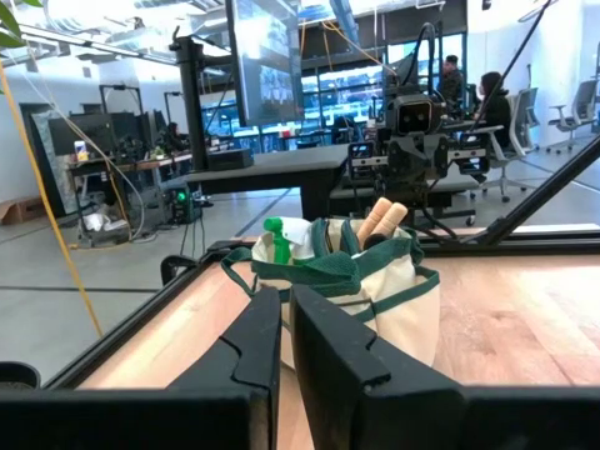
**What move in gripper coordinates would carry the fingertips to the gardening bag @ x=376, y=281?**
right by 9.7 centimeters, down by 9.5 centimeters and forward by 19.3 centimeters

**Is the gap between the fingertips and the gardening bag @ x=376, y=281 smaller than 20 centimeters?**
no

